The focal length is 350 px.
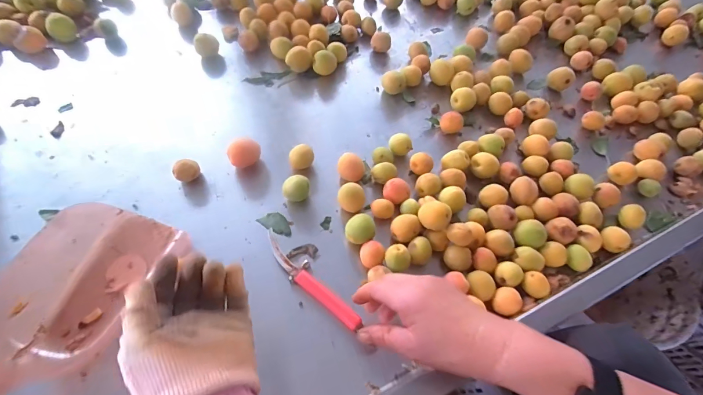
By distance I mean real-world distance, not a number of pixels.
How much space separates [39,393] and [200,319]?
236mm

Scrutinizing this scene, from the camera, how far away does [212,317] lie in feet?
0.957

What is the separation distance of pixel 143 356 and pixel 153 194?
1.044 ft

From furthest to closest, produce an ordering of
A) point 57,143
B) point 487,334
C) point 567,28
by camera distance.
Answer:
point 567,28 → point 57,143 → point 487,334

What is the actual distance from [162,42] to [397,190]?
0.587 m

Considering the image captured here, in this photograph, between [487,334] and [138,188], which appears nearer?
[487,334]

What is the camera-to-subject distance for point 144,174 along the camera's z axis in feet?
1.684

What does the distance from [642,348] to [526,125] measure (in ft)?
1.282

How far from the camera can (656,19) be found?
2.665 feet

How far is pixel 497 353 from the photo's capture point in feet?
0.880

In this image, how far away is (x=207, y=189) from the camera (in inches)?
19.96

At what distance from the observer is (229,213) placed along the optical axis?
48.7 cm

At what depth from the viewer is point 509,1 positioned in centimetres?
75.8

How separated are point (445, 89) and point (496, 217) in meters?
0.287

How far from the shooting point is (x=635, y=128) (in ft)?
2.024

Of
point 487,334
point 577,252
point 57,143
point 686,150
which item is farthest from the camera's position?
point 686,150

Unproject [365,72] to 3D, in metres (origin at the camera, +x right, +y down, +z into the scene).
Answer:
(0.026, -0.240, 0.662)

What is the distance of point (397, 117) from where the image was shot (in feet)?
2.050

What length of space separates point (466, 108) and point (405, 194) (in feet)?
0.727

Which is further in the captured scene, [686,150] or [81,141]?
[686,150]

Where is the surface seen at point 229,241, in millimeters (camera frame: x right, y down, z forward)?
(-162, 59, 461)

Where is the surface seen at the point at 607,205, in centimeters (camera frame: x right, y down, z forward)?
(38.2, 1.2, 51.7)

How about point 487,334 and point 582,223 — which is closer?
point 487,334
